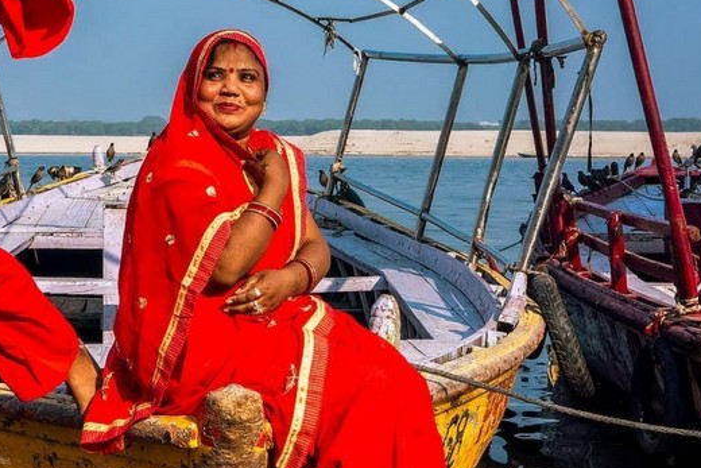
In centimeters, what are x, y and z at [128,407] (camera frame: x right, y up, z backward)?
(-60, -47, -318)

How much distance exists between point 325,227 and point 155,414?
555 centimetres

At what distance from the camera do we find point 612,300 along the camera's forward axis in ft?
24.3

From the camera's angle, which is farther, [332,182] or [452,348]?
[332,182]

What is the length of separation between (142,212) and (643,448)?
4.40 m

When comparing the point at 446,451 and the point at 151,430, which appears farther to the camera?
the point at 446,451

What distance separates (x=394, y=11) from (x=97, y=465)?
4644mm

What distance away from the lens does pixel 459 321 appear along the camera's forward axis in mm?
5635

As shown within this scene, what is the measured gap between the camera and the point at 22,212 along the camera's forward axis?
8473mm

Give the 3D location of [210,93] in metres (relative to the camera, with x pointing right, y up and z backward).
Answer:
(-0.37, 0.37, -3.09)

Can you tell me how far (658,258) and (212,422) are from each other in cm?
679

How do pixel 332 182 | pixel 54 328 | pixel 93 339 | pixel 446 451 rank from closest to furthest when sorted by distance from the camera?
pixel 54 328 < pixel 446 451 < pixel 93 339 < pixel 332 182

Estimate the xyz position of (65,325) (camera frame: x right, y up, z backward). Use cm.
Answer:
(-70, -23, -284)

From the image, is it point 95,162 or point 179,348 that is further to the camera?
point 95,162

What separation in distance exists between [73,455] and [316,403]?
980mm

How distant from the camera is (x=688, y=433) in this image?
405cm

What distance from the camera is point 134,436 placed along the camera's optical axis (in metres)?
3.25

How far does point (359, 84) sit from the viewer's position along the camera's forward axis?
8.99 m

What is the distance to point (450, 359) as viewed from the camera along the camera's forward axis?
15.1ft

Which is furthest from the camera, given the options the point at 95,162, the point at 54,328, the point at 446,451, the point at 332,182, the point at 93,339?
the point at 95,162

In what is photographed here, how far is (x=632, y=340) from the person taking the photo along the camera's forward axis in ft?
23.5

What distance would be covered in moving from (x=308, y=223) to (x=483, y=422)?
1.90m

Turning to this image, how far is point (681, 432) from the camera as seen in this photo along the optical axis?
3.99m
